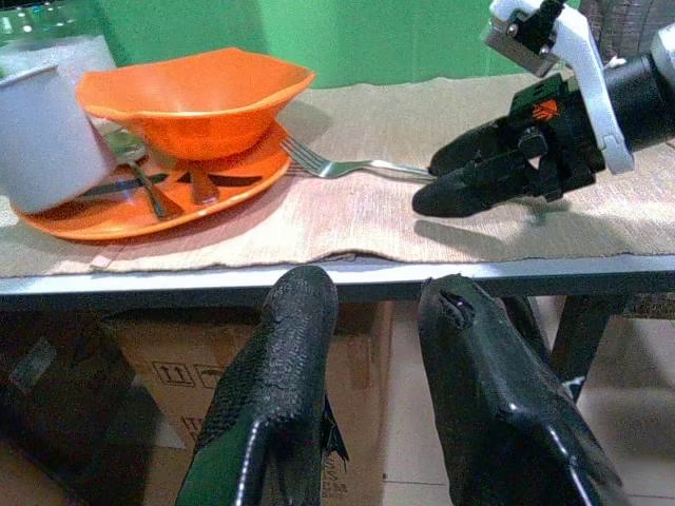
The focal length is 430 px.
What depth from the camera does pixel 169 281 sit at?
0.27 m

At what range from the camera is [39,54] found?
1.299 ft

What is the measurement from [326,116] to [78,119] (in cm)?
22.7

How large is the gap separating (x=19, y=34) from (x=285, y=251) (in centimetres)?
34.2

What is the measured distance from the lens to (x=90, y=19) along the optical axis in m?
0.43

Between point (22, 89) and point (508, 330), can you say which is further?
point (22, 89)

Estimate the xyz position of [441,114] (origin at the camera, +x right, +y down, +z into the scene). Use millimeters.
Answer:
(99, -138, 415)

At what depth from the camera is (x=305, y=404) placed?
6.1cm

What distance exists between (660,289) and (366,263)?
0.16 meters

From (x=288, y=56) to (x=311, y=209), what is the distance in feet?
0.84

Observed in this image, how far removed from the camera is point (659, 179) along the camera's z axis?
0.969ft

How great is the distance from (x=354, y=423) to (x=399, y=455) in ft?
0.90

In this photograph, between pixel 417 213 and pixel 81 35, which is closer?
pixel 417 213

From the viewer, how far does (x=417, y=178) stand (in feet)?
1.07

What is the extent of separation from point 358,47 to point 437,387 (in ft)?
1.52

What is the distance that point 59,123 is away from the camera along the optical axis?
276 mm

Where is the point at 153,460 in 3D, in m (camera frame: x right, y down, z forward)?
(-0.353, 0.388, 0.810)

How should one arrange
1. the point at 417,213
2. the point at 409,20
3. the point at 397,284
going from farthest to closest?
the point at 409,20, the point at 417,213, the point at 397,284

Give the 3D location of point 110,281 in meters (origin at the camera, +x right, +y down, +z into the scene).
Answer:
(-0.147, 0.017, 0.272)

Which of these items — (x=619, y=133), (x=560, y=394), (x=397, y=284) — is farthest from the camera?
(x=397, y=284)

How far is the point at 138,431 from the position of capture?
0.85 m

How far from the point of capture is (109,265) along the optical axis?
0.28 metres

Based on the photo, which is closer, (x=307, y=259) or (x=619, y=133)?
(x=619, y=133)
